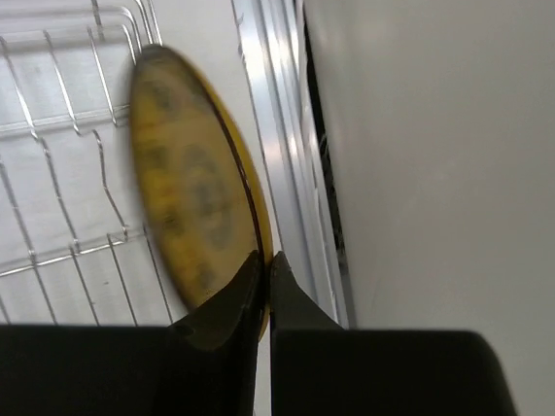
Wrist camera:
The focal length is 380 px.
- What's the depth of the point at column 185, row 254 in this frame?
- 8 in or so.
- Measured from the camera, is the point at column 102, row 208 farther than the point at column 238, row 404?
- yes
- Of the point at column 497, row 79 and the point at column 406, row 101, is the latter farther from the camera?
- yes
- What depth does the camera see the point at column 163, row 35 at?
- Maybe 14 in.
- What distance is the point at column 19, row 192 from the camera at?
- Depth: 13 in.
